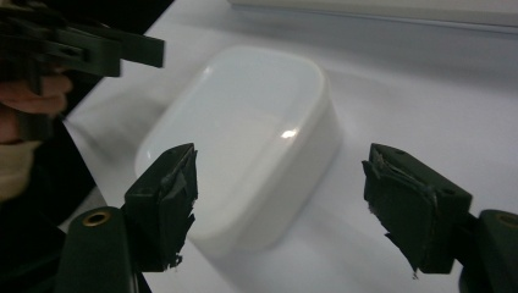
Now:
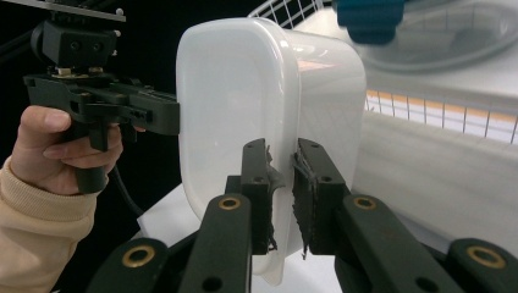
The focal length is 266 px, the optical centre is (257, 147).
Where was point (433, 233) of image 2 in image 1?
[404, 22]
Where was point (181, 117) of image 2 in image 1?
moved
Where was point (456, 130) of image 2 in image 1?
out of view
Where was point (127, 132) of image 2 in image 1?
moved
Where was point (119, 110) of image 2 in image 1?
moved
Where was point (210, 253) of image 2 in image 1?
on the gripper
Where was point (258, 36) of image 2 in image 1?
moved
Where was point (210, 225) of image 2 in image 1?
on the gripper
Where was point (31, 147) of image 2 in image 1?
out of view
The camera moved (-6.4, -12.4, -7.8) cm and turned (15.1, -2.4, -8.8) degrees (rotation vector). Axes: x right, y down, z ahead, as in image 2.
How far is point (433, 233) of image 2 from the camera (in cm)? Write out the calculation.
Same point in image 1: (404, 22)
Lens distortion: small
Corrected for the turn = (404, 22) rotated by (-15.1, 2.4, 8.8) degrees = (419, 120)
Shift in y = 120 - 233 = -113 px
Pixels from centre = 120 - 147 = -27 px
Depth = (focal length * move down - pixels from centre * move ahead) / shift = (266 * (-12.4) - (-27) * (-7.8)) / (-113) = (-3298.4 - 210.6) / (-113) = -3509 / (-113) = 31.1 cm
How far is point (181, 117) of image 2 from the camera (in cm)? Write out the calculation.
Same point in image 1: it moved, so can't triangulate
Estimated depth: about 19.1 cm
